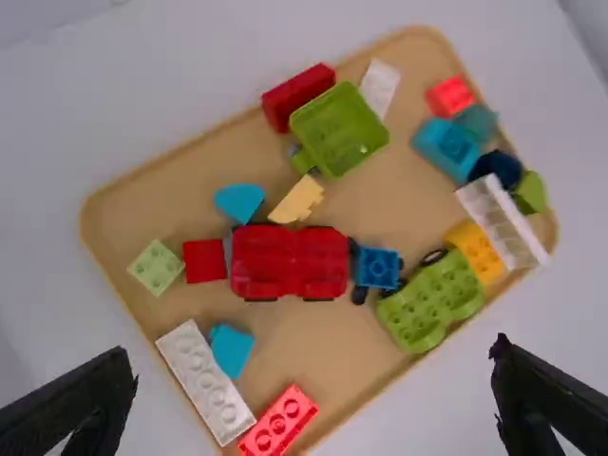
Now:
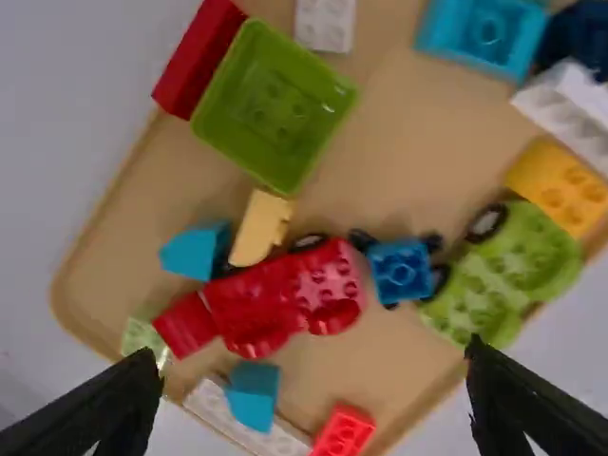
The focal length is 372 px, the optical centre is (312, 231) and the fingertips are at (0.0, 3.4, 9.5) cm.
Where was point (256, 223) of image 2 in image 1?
[296, 197]
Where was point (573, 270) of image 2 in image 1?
[480, 304]
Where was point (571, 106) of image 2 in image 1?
[490, 198]
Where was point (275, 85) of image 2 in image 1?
[338, 124]
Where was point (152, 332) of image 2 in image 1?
[171, 258]
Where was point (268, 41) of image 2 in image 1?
[349, 96]
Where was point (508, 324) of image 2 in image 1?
[436, 332]
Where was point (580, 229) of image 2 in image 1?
[486, 275]
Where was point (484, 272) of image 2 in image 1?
[427, 287]
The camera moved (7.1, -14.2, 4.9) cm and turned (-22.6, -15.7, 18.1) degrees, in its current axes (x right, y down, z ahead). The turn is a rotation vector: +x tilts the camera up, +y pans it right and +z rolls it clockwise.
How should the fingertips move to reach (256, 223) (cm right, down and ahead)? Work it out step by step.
In image 1: (296, 197)
Lens distortion: small
Corrected for the turn = (296, 197) rotated by (22.6, 15.7, -18.1) degrees = (366, 24)
Parallax in y = 24 - 223 = -199 px
Pixels from centre = 24 - 231 = -207 px
Depth = (focal length * move down - pixels from centre * move ahead) / parallax = (372 * (-14.2) - (-207) * 4.9) / (-199) = (-5282.4 - (-1014.3)) / (-199) = -4268.1 / (-199) = 21.4 cm
Right of the camera = (x - centre x) * depth / focal length = (256 - 312) * 21.4 / 372 = -3.2 cm
Down from the camera = (y - centre y) * depth / focal length = (223 - 231) * 21.4 / 372 = -0.5 cm
Offset = (right, down, depth) - fingertips = (-3.2, -0.5, 21.4) - (0.0, 3.4, 9.5) = (-3.2, -3.9, 11.9) cm
Between the fingers? no
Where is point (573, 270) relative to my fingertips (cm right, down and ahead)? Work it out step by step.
In image 1: (480, 304)
Lens distortion: small
Corrected for the turn = (480, 304) rotated by (22.6, 15.7, -18.1) degrees = (625, 68)
Parallax in y = 68 - 270 = -202 px
Pixels from centre = 68 - 231 = -163 px
Depth = (focal length * move down - pixels from centre * move ahead) / parallax = (372 * (-14.2) - (-163) * 4.9) / (-202) = (-5282.4 - (-798.7)) / (-202) = -4483.7 / (-202) = 22.2 cm
Right of the camera ~ 15.8 cm
Down from the camera ~ 2.3 cm
Offset = (right, down, depth) - fingertips = (15.8, 2.3, 22.2) - (0.0, 3.4, 9.5) = (15.8, -1.1, 12.7) cm
Between the fingers? no
